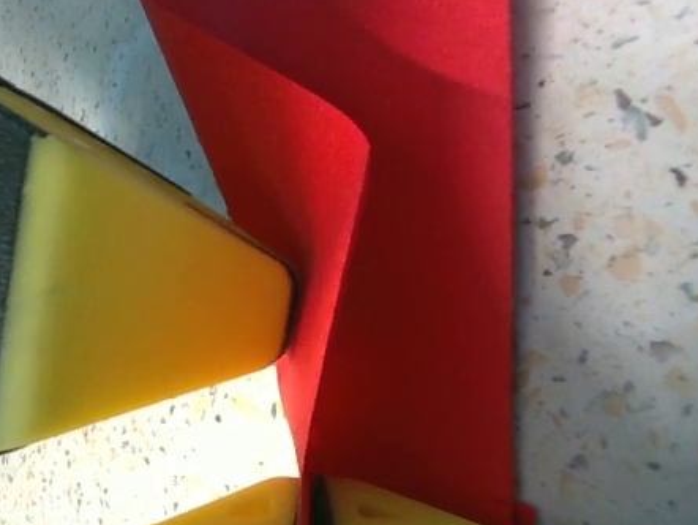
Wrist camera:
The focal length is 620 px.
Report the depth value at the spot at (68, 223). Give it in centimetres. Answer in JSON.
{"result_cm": 6}

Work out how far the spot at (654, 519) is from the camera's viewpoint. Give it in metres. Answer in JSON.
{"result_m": 0.07}

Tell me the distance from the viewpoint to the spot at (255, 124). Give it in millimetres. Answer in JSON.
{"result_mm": 124}

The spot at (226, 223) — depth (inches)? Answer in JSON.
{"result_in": 4}

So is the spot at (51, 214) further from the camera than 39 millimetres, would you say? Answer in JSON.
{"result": true}

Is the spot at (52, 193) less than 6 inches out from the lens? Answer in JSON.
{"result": true}

